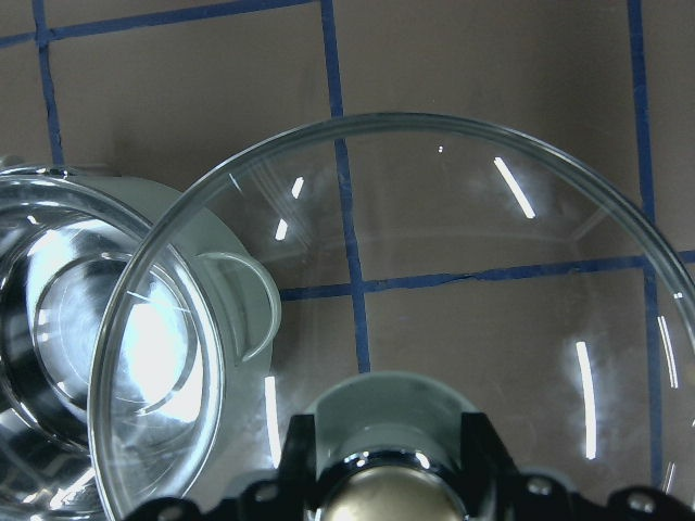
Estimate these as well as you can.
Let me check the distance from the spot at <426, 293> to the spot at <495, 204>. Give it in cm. 9.1 centimeters
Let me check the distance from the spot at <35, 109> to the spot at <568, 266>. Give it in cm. 46.4 centimeters
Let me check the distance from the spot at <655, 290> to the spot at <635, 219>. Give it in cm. 25.8 centimeters
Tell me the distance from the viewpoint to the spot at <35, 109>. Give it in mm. 425 millimeters
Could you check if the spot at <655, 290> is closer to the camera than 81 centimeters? yes
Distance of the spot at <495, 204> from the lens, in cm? 40.4 centimeters
